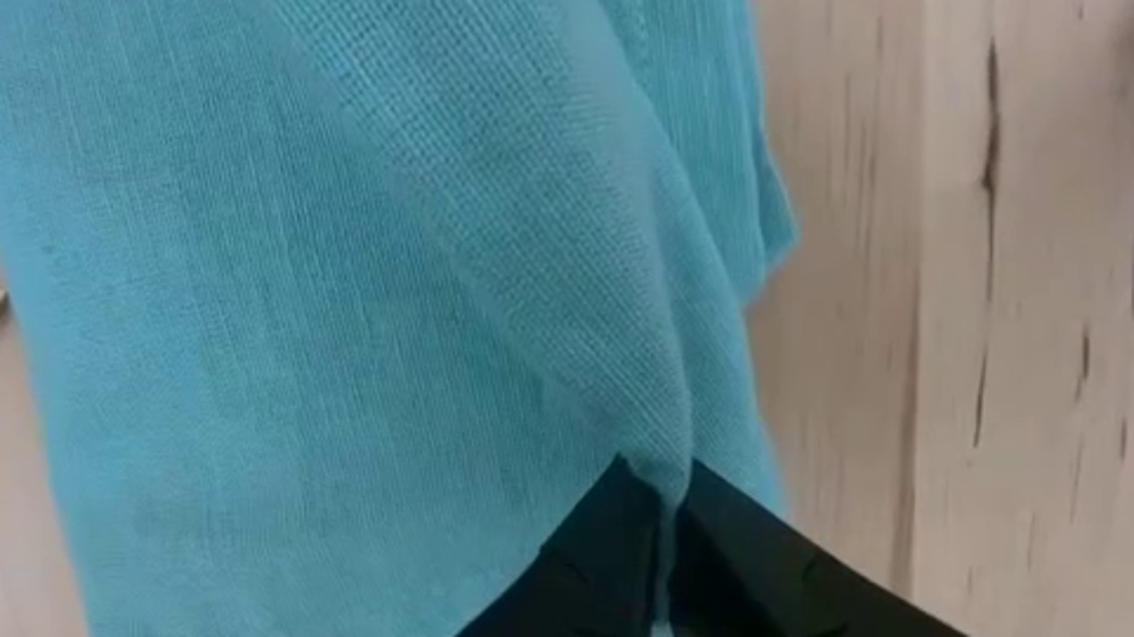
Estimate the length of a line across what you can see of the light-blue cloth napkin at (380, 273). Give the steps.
Physical span ~ 13.1 cm
Opposite edges: (9, 287), (777, 260)
Span in the image = sqrt((777 - 9)**2 + (287 - 260)**2) = 768 px
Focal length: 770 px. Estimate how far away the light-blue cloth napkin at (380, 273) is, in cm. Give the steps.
Distance from the camera = focal length * physical span / span in the image = 770 * 13.1 / 768 = 13.1 cm
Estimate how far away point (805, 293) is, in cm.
12.9
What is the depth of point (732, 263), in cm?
12.4
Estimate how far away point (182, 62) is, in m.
0.121
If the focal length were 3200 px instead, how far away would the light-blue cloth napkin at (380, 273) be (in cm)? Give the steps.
Distance from the camera = focal length * physical span / span in the image = 3200 * 13.1 / 768 = 54.6 cm
